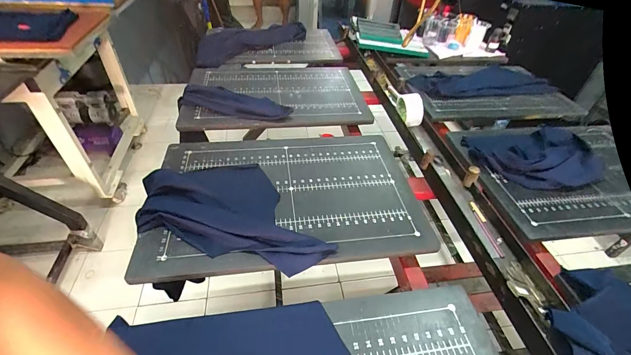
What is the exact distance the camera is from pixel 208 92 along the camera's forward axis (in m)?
1.054

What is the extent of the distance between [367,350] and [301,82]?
1007 millimetres

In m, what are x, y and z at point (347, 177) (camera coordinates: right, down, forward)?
(0.080, 0.000, 0.751)

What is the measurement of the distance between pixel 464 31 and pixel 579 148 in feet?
3.206

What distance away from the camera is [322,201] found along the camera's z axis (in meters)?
0.733

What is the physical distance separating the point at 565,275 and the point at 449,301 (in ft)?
0.878

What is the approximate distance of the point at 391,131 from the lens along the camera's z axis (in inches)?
100.29

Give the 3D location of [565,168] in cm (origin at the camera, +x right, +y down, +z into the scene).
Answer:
(64.3, -2.2, 77.5)

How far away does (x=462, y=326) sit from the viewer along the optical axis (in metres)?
0.498

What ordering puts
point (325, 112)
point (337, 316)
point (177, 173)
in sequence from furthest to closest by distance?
point (325, 112)
point (177, 173)
point (337, 316)

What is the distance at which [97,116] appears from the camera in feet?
6.996

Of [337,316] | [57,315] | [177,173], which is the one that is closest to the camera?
[57,315]

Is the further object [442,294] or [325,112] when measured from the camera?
[325,112]

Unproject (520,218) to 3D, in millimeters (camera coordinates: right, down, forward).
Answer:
(469, 95, 691)

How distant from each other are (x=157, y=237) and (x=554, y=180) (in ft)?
3.099

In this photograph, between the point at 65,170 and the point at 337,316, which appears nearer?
the point at 337,316

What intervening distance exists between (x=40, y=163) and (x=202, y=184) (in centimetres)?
212.8

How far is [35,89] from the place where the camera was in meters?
1.321

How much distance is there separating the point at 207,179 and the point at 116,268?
4.331 ft

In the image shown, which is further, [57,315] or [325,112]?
[325,112]

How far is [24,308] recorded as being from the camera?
0.309m

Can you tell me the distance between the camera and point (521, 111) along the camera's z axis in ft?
3.616

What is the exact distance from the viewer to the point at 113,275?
163.1 cm
